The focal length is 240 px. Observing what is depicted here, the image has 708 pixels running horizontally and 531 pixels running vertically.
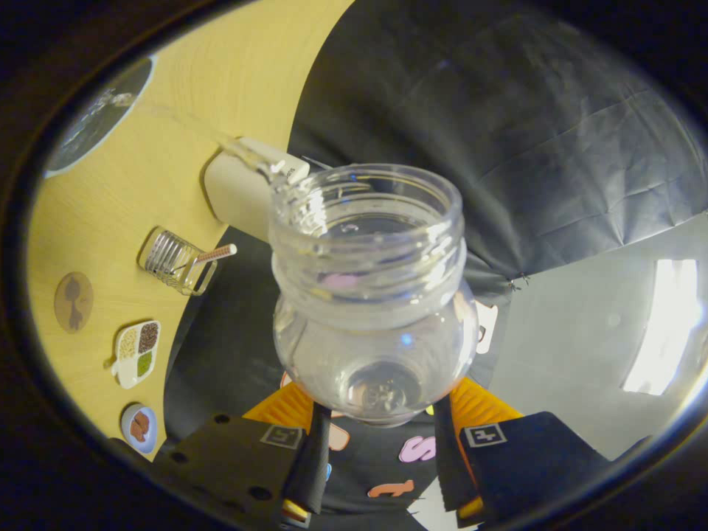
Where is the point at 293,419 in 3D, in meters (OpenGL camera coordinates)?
(-0.028, -0.071, -0.078)

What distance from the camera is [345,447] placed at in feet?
2.02

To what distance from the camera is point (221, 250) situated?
10.58 inches

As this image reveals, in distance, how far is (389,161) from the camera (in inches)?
32.20

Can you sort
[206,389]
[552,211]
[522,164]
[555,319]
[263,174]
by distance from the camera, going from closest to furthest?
[263,174] → [206,389] → [522,164] → [552,211] → [555,319]

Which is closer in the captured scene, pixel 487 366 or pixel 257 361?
pixel 257 361

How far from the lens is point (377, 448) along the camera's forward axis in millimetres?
653

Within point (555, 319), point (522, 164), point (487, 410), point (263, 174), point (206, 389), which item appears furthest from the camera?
point (555, 319)

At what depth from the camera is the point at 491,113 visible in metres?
0.51

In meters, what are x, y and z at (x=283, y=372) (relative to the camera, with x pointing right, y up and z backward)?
(-0.228, -0.372, -0.657)

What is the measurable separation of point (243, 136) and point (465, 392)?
1.784ft

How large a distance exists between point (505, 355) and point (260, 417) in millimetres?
1458

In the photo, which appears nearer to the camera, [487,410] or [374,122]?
[487,410]

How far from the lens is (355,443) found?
0.63 metres

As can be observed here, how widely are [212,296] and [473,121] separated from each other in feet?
3.32

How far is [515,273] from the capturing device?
1.21 meters

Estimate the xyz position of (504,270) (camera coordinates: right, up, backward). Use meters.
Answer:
(0.871, -0.025, -1.220)

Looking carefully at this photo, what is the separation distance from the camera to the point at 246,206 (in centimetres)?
37.8

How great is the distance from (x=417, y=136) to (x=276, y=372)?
0.97 meters

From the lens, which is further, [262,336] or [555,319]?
[555,319]

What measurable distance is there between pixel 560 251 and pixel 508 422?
1.31m

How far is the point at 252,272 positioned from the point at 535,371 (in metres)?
1.47

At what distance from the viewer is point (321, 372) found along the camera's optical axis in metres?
0.08
